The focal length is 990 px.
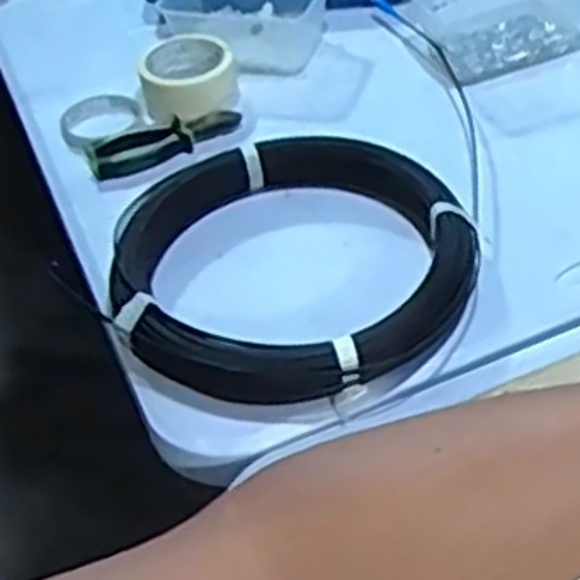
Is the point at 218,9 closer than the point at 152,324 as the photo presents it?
No

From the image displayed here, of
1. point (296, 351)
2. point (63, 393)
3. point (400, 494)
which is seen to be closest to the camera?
point (400, 494)

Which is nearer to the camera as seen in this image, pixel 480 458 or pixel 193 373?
pixel 480 458

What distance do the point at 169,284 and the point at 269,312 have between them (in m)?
0.119

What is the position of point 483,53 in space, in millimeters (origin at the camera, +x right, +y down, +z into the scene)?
(212, -257, 1083)

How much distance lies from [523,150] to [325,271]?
0.258 m

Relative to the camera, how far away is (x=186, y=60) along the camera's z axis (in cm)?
111.5

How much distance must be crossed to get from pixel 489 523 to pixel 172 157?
772 millimetres

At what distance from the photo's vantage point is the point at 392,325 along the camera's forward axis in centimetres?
75.3

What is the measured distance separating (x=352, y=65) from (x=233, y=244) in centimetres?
33.8

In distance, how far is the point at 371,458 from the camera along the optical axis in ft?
1.030

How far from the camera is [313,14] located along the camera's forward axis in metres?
1.169

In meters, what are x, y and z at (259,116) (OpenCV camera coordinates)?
(-0.031, -0.183, 1.071)

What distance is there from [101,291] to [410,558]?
1.860 ft

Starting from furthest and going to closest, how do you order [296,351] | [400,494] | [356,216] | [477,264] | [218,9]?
[218,9]
[356,216]
[477,264]
[296,351]
[400,494]

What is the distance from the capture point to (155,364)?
79.5cm

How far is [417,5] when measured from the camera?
1138 millimetres

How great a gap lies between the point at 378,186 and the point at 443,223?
3.91 inches

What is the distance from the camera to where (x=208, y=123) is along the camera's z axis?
105.5cm

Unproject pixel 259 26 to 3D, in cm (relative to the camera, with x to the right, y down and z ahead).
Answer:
(-3.3, -30.2, 116.9)

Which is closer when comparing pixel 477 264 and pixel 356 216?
pixel 477 264

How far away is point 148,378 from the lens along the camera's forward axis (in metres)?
0.802

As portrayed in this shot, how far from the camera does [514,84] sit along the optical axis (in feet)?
3.477
